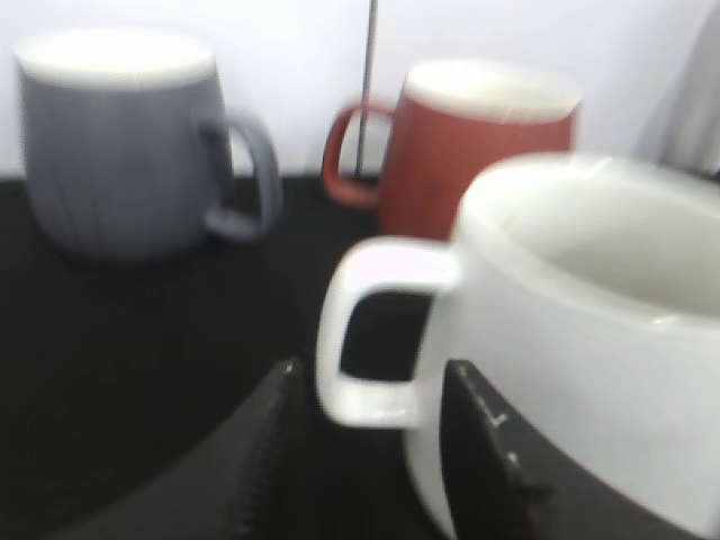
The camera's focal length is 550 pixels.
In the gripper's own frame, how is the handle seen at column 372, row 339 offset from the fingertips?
right: 0.002 m, down: 0.039 m and forward: 0.093 m

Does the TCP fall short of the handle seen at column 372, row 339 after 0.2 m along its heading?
no

